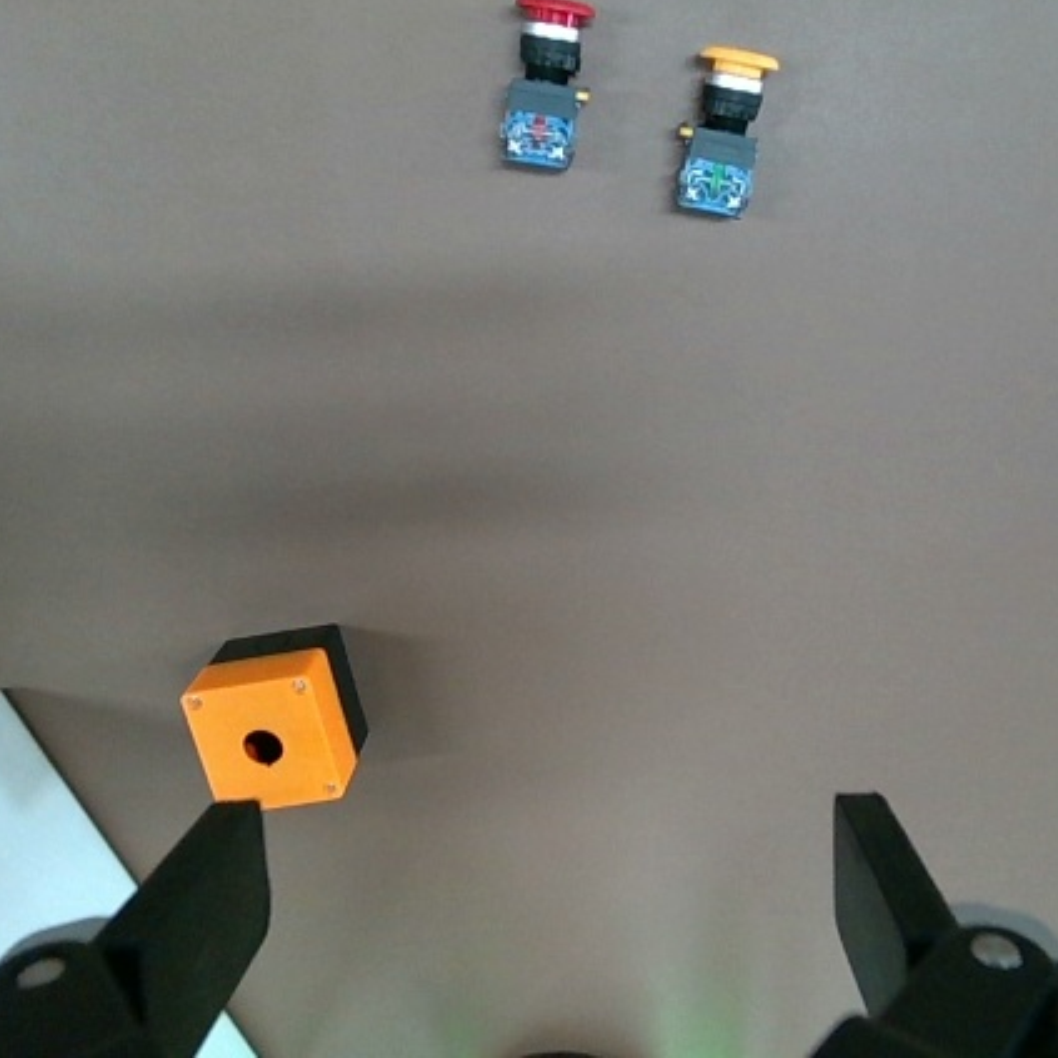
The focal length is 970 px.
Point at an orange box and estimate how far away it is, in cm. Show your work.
Position in the image: (276, 721)
Opposite edges: (252, 639), (299, 803)
Apparent size = √((299 − 252)² + (803 − 639)²) = 171 px
True size ≈ 9.7 cm
Depth = focal length × true size / apparent size = 970 × 9.7 / 171 = 55.0 cm
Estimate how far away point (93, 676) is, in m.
0.576
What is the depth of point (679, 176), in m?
0.496
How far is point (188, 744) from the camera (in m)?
0.590
